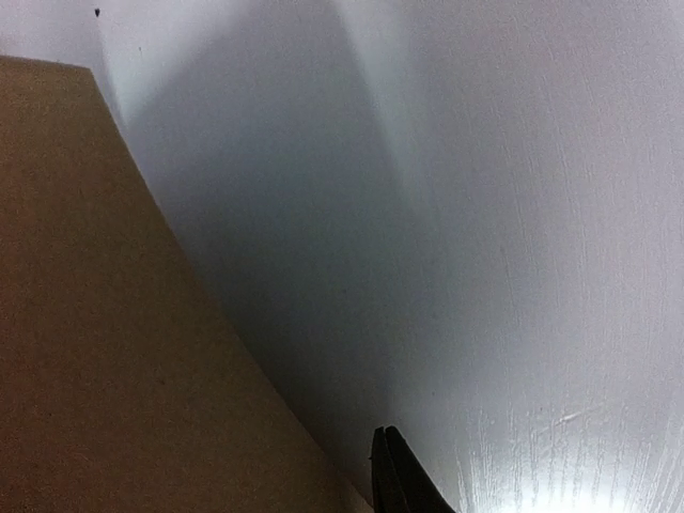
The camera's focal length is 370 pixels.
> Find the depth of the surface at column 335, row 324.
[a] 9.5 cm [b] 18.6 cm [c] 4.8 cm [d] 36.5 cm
[a] 9.5 cm
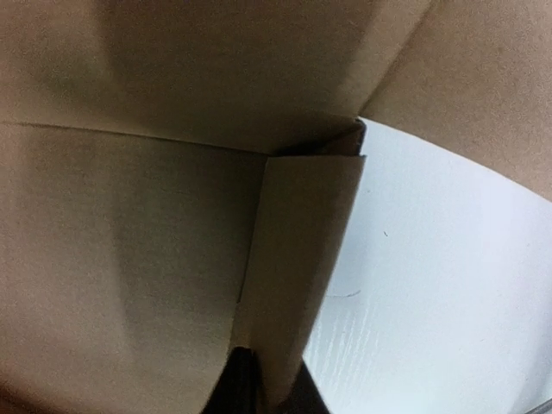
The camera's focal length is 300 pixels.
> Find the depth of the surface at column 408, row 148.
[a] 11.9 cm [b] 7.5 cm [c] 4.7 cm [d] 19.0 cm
[a] 11.9 cm
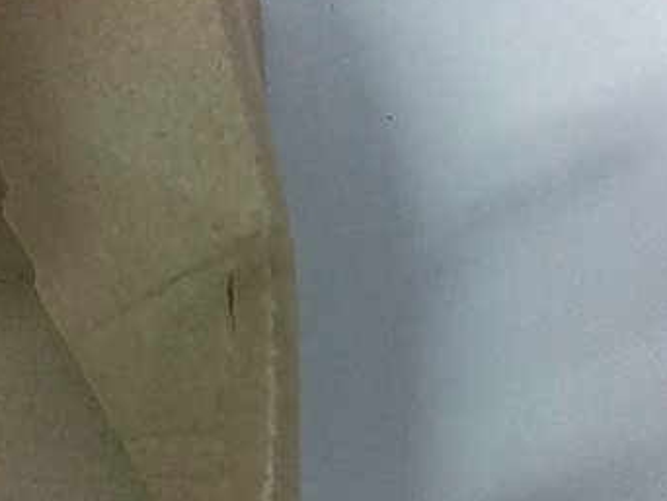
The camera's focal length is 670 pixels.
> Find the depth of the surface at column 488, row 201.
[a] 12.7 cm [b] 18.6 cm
[a] 12.7 cm
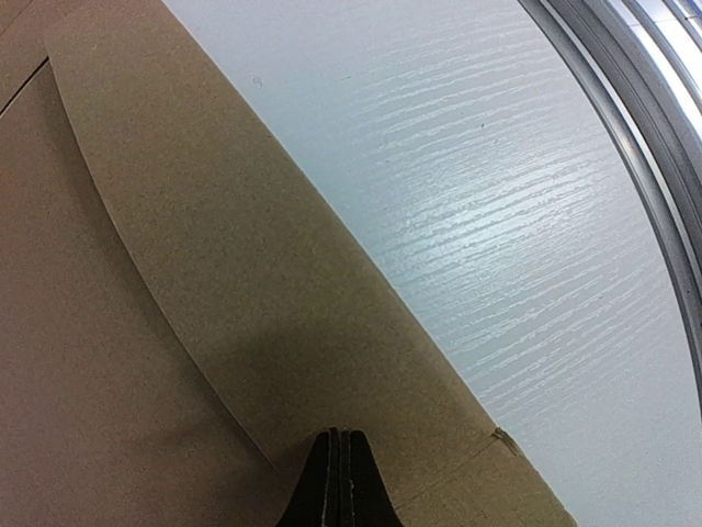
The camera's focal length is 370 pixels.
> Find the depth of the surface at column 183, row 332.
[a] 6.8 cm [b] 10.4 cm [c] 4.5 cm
[b] 10.4 cm
